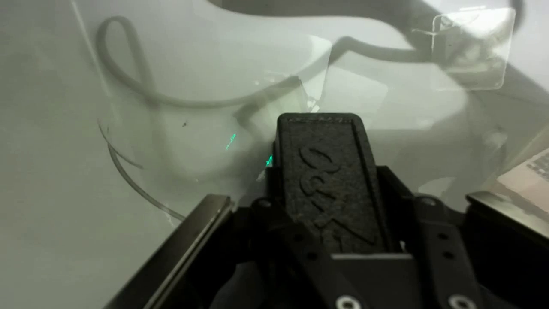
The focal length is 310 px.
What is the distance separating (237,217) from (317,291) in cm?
5.6

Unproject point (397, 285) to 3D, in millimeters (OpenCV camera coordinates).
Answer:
(33, 35, 85)

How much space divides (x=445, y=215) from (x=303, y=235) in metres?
0.058

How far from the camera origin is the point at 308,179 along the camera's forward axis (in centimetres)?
15.0

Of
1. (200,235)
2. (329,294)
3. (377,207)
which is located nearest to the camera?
(329,294)

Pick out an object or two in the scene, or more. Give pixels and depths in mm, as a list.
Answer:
- dark grey oblong marked block [326, 171]: 155 mm

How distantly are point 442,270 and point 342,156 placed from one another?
0.087 metres

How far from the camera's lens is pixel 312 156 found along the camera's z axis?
16.0 cm

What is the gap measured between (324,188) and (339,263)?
5.8 cm

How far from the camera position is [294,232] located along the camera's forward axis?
0.097m

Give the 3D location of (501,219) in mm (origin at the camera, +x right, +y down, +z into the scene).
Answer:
(80, 23, 111)

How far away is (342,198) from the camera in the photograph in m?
0.144

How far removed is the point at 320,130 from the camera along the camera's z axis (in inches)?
6.87

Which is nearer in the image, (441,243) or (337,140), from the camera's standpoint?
(441,243)

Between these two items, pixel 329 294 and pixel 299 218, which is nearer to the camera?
pixel 329 294

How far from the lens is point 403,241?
13.3 centimetres

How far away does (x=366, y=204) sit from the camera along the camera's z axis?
14.3cm

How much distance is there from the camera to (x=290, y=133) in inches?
6.76
